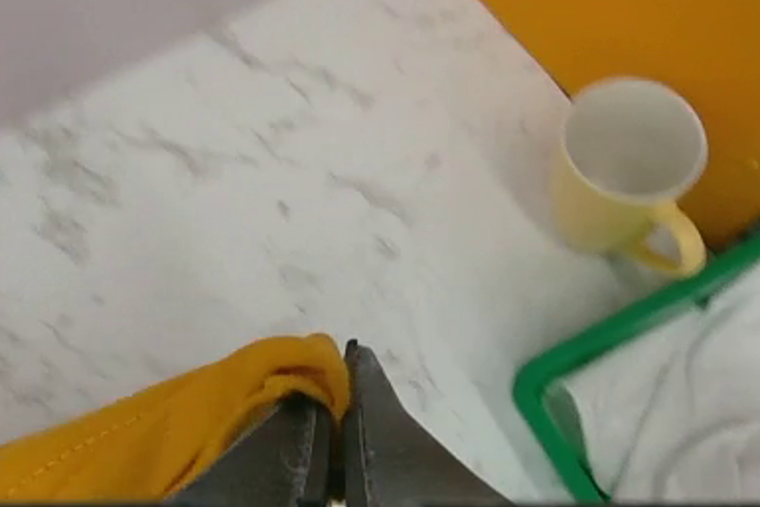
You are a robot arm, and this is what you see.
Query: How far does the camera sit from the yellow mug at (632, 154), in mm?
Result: 479 mm
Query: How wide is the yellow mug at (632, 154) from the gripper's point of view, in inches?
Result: 3 in
